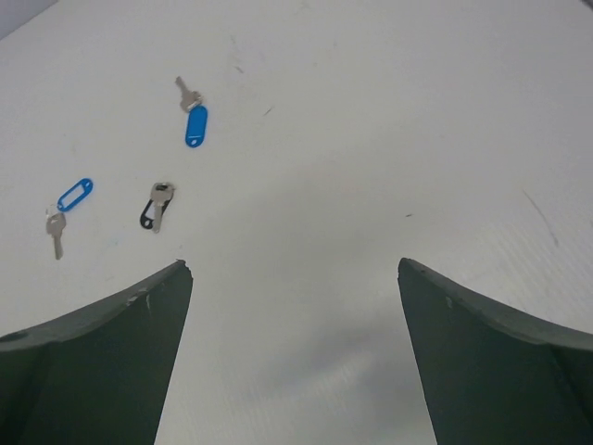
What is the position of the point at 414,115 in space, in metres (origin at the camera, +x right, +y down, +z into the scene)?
(0.104, -0.099, 0.319)

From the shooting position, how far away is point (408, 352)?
0.883 ft

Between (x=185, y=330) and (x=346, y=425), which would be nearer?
(x=346, y=425)

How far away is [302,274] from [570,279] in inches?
7.73

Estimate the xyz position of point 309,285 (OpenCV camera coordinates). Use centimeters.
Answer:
(1.0, 4.8, 30.3)

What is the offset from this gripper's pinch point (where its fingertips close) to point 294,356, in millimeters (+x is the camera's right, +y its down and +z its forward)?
(-1, 86, 142)

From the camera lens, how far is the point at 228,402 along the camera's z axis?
29.5 centimetres

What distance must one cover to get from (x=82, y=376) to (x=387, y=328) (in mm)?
237

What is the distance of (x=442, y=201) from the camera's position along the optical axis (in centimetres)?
29.2

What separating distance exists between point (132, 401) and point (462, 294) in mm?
99

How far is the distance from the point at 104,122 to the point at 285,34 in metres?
0.233

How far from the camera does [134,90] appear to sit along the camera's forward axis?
16.62 inches

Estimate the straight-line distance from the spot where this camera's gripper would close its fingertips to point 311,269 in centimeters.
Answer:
15.9

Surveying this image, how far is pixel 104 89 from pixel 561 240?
0.496 metres

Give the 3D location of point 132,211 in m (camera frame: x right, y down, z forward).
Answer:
(-0.171, -0.016, 0.374)

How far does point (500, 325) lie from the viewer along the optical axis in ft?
0.275

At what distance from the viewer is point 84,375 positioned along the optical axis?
76 mm

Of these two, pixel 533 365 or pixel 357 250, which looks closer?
pixel 533 365

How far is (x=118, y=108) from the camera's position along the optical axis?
42.1cm

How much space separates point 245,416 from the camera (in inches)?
11.36

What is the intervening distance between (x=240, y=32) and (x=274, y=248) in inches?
9.98

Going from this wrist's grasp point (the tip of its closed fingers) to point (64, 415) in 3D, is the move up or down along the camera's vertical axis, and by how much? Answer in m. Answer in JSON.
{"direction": "down", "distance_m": 0.019}

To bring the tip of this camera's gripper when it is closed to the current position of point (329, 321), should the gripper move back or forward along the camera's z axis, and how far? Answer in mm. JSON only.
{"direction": "forward", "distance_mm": 142}

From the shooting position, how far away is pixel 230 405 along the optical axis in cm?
29.4

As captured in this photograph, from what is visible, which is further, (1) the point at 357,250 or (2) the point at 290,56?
(2) the point at 290,56

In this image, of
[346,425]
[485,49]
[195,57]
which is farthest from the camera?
[195,57]

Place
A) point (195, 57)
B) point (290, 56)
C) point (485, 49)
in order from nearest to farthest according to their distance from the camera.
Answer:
point (485, 49)
point (290, 56)
point (195, 57)
